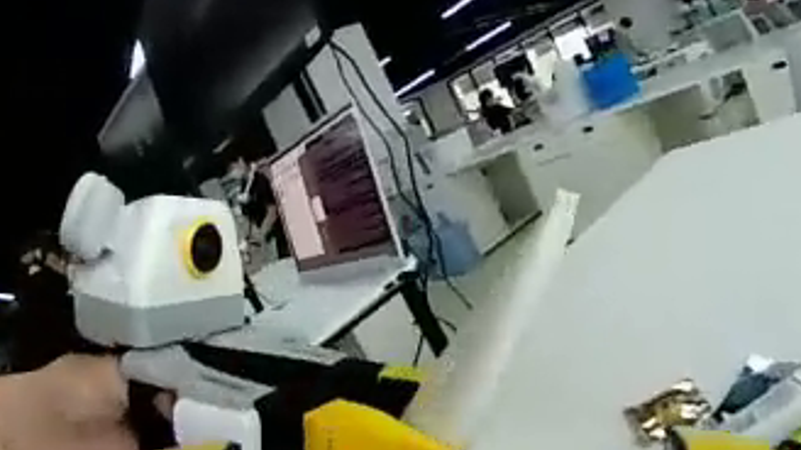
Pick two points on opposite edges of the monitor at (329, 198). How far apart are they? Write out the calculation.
Physical span ≈ 21.6 cm
Edge pixels: (309, 132), (350, 262)
Span in pixels = √((350 − 309)² + (262 − 132)²) = 136 px
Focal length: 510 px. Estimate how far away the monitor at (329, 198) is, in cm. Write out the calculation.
Distance = focal length × physical span / span in pixels = 510 × 21.6 / 136 = 81.0 cm
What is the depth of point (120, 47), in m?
2.815
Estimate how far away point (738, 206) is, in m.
0.662
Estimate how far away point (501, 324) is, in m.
0.149
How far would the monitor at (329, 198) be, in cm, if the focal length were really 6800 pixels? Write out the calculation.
Distance = focal length × physical span / span in pixels = 6800 × 21.6 / 136 = 1080.0 cm
